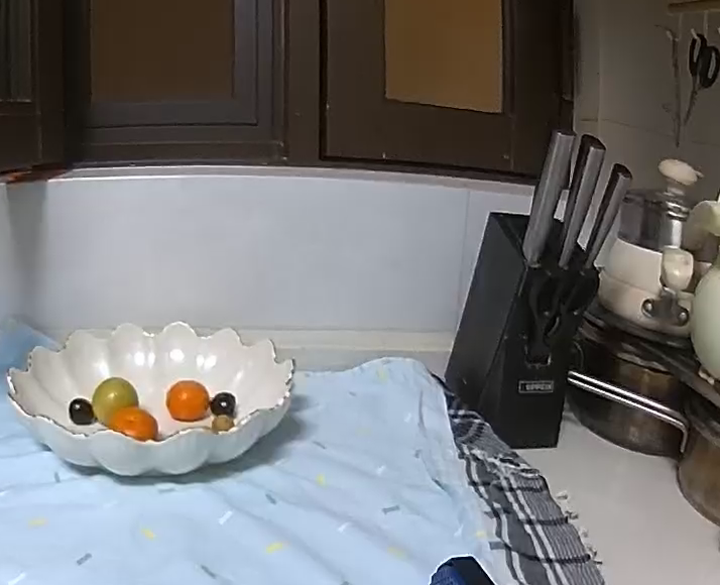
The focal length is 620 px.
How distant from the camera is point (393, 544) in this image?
452 mm

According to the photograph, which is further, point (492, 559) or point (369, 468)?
point (369, 468)

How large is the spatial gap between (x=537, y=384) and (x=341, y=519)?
0.272 meters

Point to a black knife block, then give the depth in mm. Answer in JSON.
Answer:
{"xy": [522, 335], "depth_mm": 622}

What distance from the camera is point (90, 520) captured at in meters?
0.432

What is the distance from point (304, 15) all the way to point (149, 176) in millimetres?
284

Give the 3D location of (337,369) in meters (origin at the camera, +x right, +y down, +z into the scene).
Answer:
(-0.028, 0.095, 0.766)

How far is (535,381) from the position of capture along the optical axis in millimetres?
636

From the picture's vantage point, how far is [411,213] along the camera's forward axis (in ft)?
2.479

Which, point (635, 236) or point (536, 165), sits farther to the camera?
point (536, 165)

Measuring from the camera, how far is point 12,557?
14.65 inches

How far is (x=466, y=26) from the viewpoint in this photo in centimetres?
78.7

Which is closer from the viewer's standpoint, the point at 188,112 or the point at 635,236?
the point at 635,236

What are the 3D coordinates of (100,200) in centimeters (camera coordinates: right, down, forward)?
(-29.2, -11.3, 66.7)

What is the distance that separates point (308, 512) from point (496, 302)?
0.966ft

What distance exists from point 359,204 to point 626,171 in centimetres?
32.3

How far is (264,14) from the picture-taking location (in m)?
0.796

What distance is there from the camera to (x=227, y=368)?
0.677m
